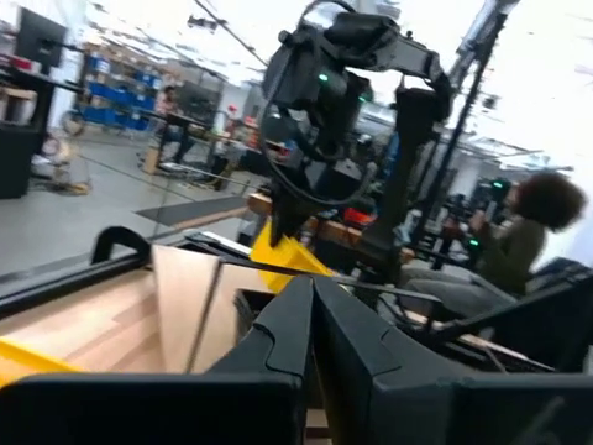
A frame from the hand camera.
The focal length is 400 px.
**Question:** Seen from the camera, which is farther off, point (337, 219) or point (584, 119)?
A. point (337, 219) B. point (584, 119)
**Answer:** B. point (584, 119)

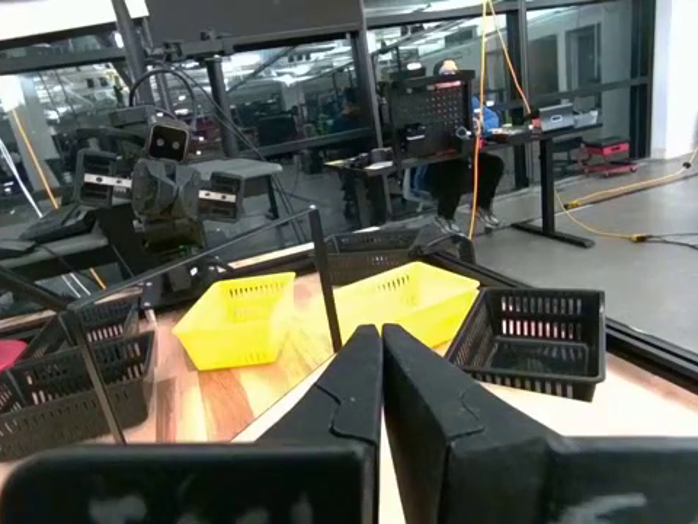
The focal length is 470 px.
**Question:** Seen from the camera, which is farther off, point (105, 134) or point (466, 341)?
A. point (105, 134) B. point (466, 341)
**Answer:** A. point (105, 134)

